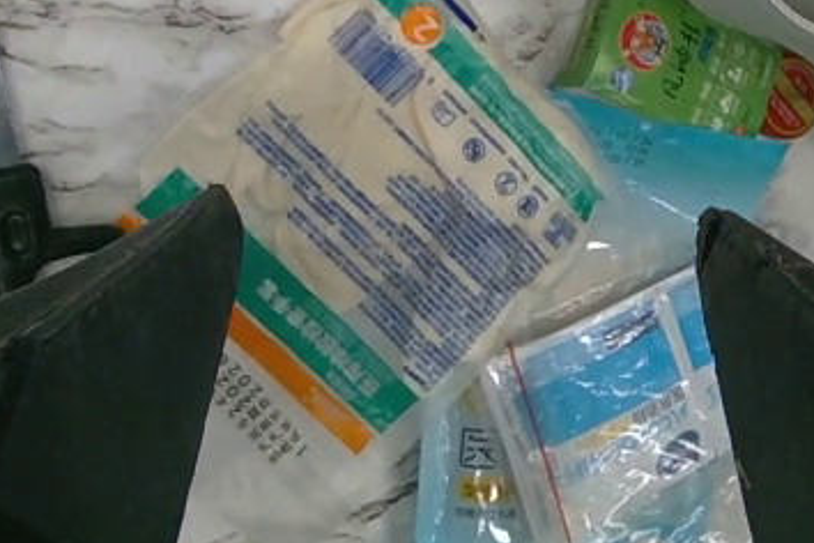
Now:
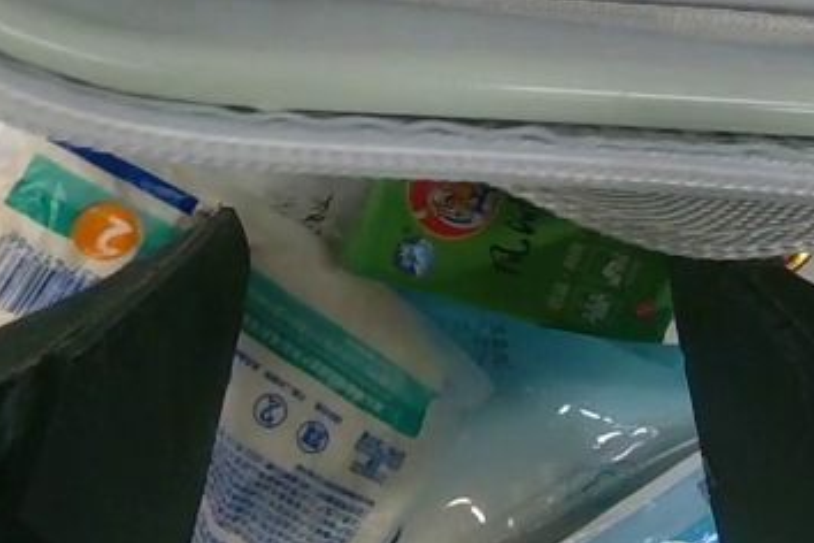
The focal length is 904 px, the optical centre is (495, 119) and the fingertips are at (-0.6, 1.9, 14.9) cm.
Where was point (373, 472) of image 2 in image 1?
[555, 240]
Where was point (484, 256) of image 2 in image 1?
[659, 84]
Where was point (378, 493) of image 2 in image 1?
[553, 255]
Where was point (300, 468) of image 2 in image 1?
[515, 226]
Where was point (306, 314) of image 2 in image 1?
[537, 124]
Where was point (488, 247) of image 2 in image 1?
[661, 79]
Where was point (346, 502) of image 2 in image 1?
[534, 256]
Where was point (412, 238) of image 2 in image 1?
[621, 67]
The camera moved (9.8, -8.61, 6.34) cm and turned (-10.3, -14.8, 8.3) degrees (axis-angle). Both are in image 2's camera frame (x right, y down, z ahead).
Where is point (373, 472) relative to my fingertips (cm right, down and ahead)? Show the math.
In image 1: (555, 240)
Lens distortion: small
Without the rotation = (555, 240) rotated by (10.3, 14.8, -8.3) degrees = (804, 51)
Shift in x = 804 - 373 = 431 px
Pixels from centre = 804 - 495 = 309 px
Depth = (focal length · move right - pixels from centre · move ahead) / shift = (904 · 9.8 - 309 · 6.34) / 431 = (8859.2 - 1959.06) / 431 = 6900.14 / 431 = 16.0 cm
Right of the camera = (x - centre x) · depth / focal length = (373 - 495) · 16.0 / 904 = -2.2 cm
Down from the camera = (y - centre y) · depth / focal length = (472 - 119) · 16.0 / 904 = 6.2 cm
Offset = (right, down, depth) - fingertips = (-2.2, 6.2, 16.0) - (-0.6, 1.9, 14.9) = (-1.6, 4.3, 1.1) cm
If I closed now, would that point be between the fingertips? no
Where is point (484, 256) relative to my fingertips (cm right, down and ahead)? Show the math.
In image 1: (659, 84)
Lens distortion: small
Without the rotation = (659, 84) rotated by (10.3, 14.8, -8.3) degrees = (906, -137)
Shift in x = 906 - 484 = 422 px
Pixels from centre = 906 - 495 = 411 px
Depth = (focal length · move right - pixels from centre · move ahead) / shift = (904 · 9.8 - 411 · 6.34) / 422 = (8859.2 - 2605.74) / 422 = 6253.46 / 422 = 14.8 cm
Right of the camera = (x - centre x) · depth / focal length = (484 - 495) · 14.8 / 904 = -0.2 cm
Down from the camera = (y - centre y) · depth / focal length = (256 - 119) · 14.8 / 904 = 2.2 cm
Offset = (right, down, depth) - fingertips = (-0.2, 2.2, 14.8) - (-0.6, 1.9, 14.9) = (0.4, 0.3, -0.1) cm
If I closed now, would that point be between the fingertips? yes
